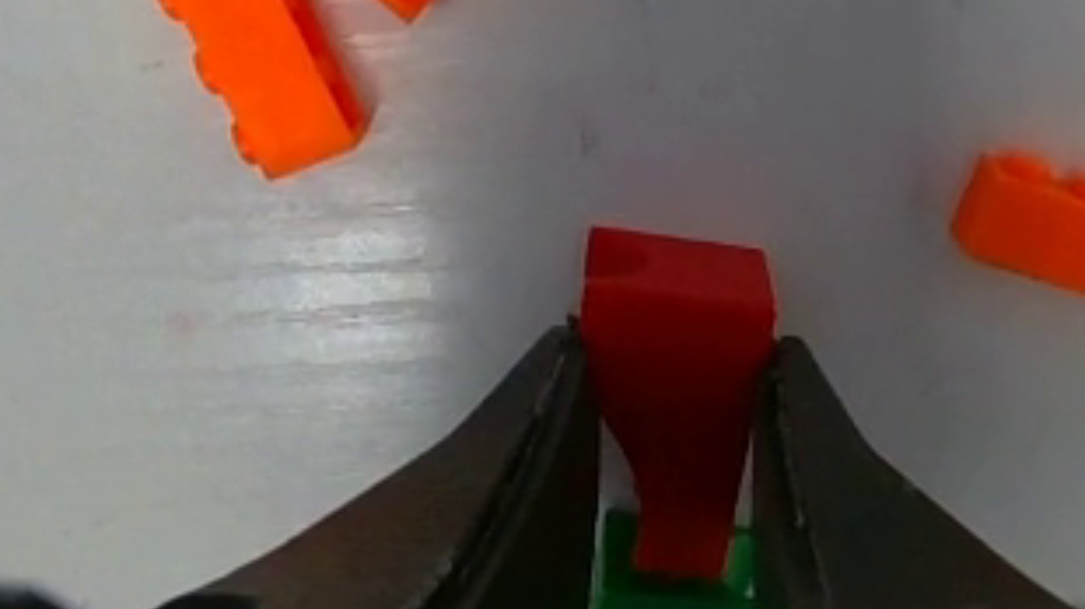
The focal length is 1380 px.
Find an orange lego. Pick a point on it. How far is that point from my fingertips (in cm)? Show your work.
Where the fingertips would meet: at (675, 357), depth: about 14.9 cm
Orange lego: at (264, 54), depth: about 13.2 cm
Ahead = object depth - fingertip depth = 13.2 - 14.9 = -1.7 cm
Right of the fingertips: about -3.9 cm
Down from the fingertips: about -3.1 cm
Distance = sqrt(ahead^2 + right^2 + down^2) = sqrt((-1.7)^2 + (-3.9)^2 + (-3.1)^2) = 5.3 cm
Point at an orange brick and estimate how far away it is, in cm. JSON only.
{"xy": [1072, 236], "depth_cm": 14.5}
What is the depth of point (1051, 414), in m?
0.158
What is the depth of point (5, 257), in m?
0.144
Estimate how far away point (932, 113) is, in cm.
14.5
